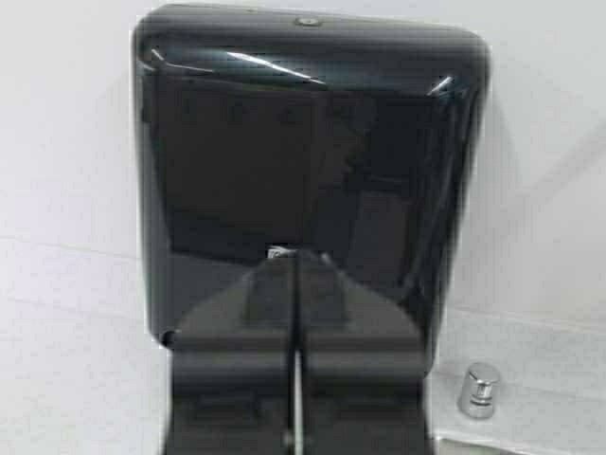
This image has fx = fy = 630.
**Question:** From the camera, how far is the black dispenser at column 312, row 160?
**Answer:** 50 centimeters.

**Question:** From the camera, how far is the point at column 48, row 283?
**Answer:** 83 centimeters.

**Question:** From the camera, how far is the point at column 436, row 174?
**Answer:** 51 centimeters.

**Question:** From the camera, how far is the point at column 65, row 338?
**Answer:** 78 centimeters.

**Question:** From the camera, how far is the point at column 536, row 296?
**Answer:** 71 centimeters.

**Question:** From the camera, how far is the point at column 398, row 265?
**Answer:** 54 centimeters.

